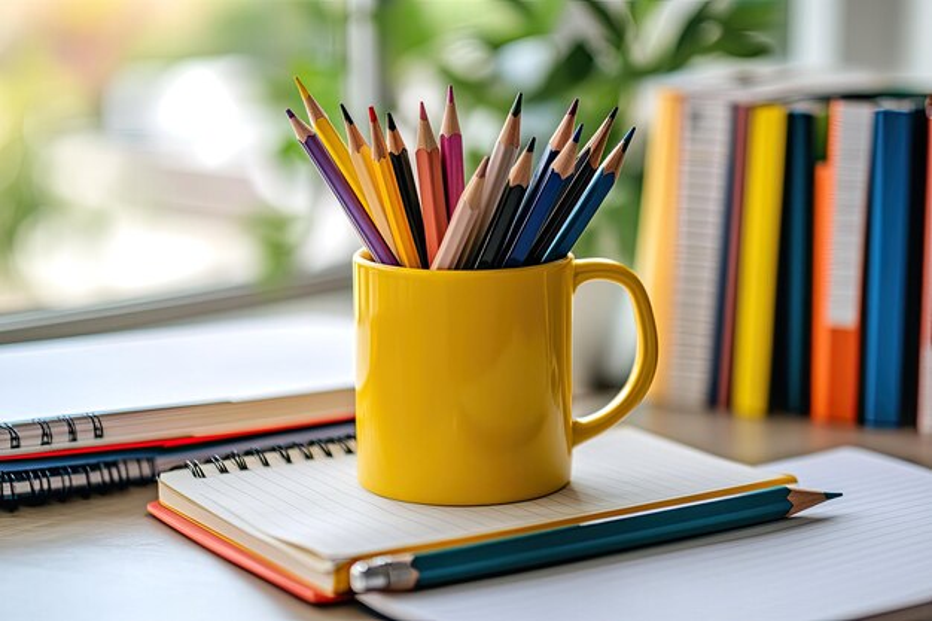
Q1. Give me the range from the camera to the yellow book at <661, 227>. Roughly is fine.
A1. In camera coordinates, the yellow book at <661, 227> has a depth of 4 feet.

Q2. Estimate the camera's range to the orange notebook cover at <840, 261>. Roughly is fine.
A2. Along the camera's viewing axis, the orange notebook cover at <840, 261> is 4 feet out.

